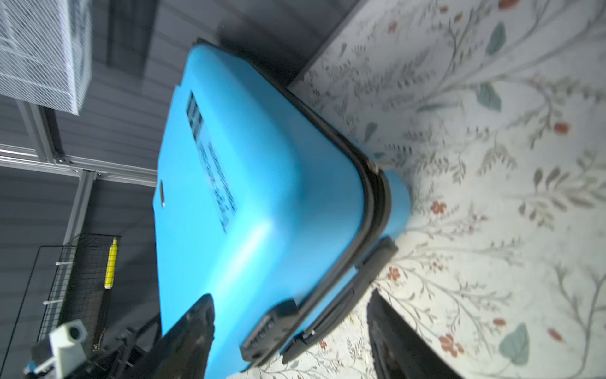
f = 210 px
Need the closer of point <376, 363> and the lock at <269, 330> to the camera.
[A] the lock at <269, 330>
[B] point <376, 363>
B
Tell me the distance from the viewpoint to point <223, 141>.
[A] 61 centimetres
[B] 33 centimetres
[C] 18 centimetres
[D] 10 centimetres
C
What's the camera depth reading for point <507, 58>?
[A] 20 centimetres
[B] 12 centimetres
A
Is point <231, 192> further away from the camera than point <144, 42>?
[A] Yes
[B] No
B
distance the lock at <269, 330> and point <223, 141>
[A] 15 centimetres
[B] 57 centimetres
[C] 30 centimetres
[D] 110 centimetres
A
